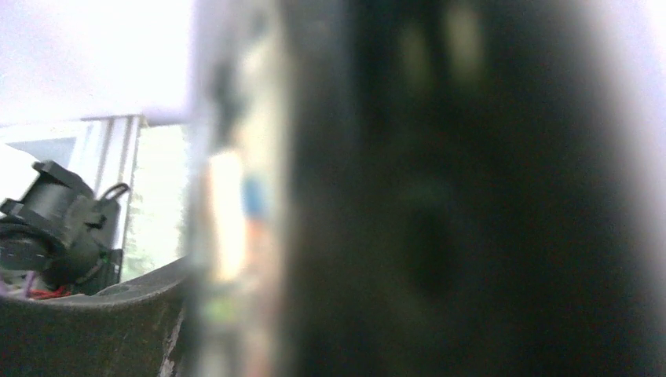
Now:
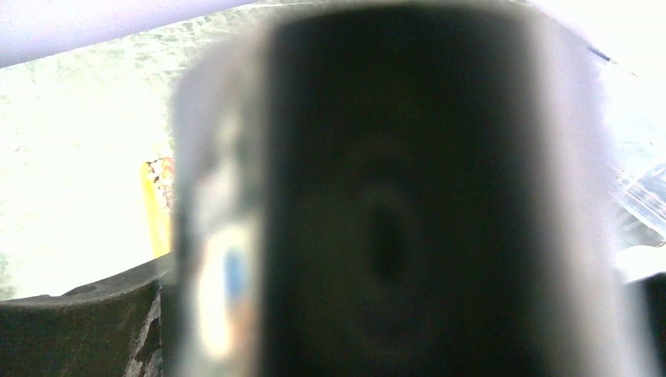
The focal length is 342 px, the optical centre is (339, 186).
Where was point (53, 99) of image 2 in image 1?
[194, 153]
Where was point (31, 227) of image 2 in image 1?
[175, 235]
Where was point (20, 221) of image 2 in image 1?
[168, 230]
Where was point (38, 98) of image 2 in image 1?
[185, 151]
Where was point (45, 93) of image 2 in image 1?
[190, 148]
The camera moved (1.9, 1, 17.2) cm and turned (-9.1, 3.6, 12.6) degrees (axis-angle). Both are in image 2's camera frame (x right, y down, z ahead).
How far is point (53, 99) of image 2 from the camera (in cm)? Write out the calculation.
Match in image 1: (194, 153)
Lens distortion: small
Without the rotation = (194, 153) rotated by (9.1, -3.6, -12.6) degrees = (155, 132)
Parallax in x = 155 − 53 = 102 px
Pixels from centre = 155 − 339 = -184 px
Depth = (focal length × move right − pixels from centre × move ahead) / parallax = (342 × 1.9 − (-184) × 17.2) / 102 = (649.8 − (-3164.8)) / 102 = 3814.6 / 102 = 37.4 cm
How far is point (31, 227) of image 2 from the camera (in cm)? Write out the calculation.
Match in image 1: (175, 235)
Lens distortion: small
Without the rotation = (175, 235) rotated by (9.1, -3.6, -12.6) degrees = (160, 219)
Parallax in x = 160 − 31 = 129 px
Pixels from centre = 160 − 339 = -179 px
Depth = (focal length × move right − pixels from centre × move ahead) / parallax = (342 × 1.9 − (-179) × 17.2) / 129 = (649.8 − (-3078.8)) / 129 = 3728.6 / 129 = 28.9 cm
